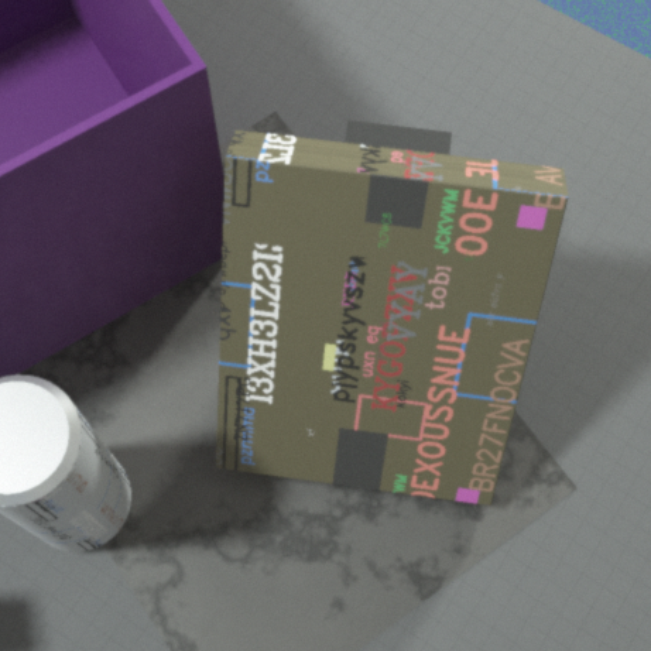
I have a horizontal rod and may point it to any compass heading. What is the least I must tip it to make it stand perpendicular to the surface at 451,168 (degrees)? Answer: 56
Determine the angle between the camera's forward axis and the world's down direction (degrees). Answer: 20
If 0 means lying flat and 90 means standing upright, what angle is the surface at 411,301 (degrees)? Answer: 56
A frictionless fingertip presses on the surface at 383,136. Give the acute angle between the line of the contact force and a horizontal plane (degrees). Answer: 90
